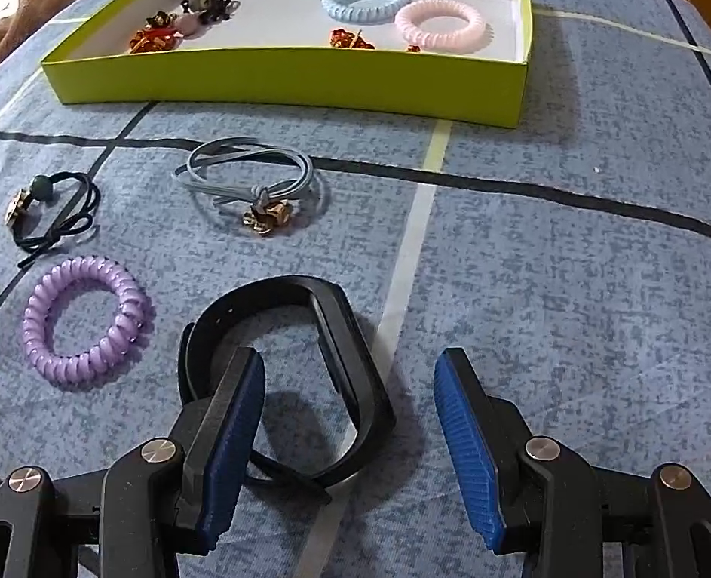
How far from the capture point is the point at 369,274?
149mm

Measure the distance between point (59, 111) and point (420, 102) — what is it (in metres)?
0.222

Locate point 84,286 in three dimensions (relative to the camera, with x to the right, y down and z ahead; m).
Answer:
(-0.103, 0.001, 0.156)

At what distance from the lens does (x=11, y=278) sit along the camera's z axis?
161 millimetres

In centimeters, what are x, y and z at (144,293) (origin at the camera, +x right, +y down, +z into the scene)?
(-7.4, 0.3, 15.2)

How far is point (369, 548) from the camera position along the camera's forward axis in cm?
10.5

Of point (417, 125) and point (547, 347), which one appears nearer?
point (547, 347)

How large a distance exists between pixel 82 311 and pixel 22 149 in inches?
5.78

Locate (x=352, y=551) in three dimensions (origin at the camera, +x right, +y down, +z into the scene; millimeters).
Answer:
(0, 67, 105)

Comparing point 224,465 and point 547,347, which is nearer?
point 224,465

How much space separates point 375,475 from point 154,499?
2.51 inches

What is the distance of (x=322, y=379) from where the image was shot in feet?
0.431

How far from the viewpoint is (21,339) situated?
0.143m

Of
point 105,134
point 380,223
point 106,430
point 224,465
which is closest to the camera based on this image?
point 224,465

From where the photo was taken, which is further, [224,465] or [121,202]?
[121,202]

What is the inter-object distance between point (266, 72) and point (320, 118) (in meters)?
0.032

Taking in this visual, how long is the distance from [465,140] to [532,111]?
39 millimetres

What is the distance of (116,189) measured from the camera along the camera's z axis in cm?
18.1

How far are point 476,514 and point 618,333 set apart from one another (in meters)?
0.081

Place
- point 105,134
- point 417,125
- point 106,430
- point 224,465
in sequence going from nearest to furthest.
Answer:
point 224,465
point 106,430
point 417,125
point 105,134

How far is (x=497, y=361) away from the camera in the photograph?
5.08 inches

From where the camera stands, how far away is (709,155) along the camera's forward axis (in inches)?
6.32

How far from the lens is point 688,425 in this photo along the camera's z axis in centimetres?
10.7
